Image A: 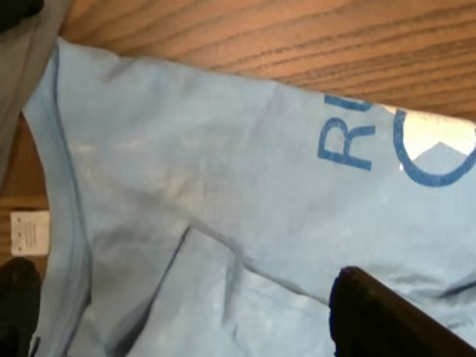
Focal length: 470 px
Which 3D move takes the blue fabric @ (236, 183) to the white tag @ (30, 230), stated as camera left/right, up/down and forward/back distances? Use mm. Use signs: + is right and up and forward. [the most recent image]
[-123, -28, -6]
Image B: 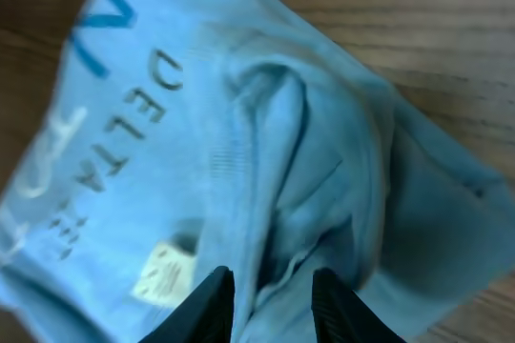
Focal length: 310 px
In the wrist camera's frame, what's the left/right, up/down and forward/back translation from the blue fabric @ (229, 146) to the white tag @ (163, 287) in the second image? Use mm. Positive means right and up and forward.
[-34, -65, +24]
